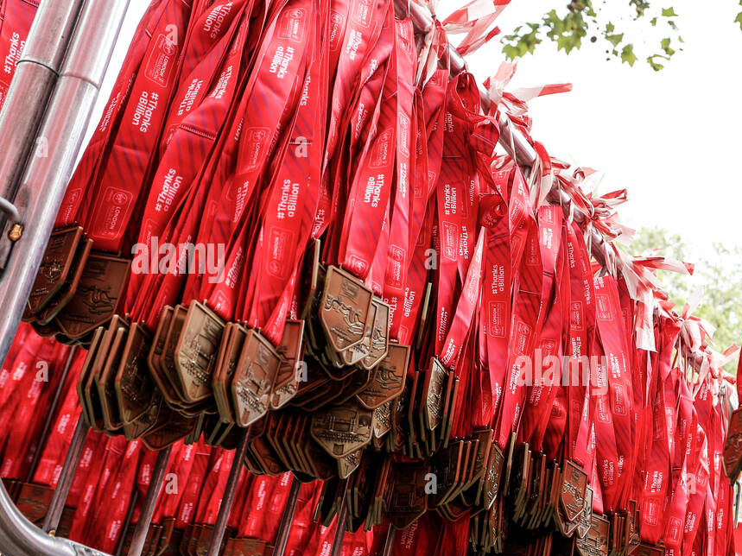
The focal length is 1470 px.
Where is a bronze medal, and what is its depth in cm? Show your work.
Location: (136, 385)
Edge pixels: (135, 324), (137, 438)
Span in pixels = sqrt((137 - 135)^2 + (438 - 324)^2) = 114 px
Real span: about 9.0 cm
Distance from the camera = focal length * real span / span in pixels = 1470 * 9.0 / 114 = 116.1 cm
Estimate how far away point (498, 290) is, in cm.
153.6
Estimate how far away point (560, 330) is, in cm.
162.1
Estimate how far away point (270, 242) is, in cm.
118.7
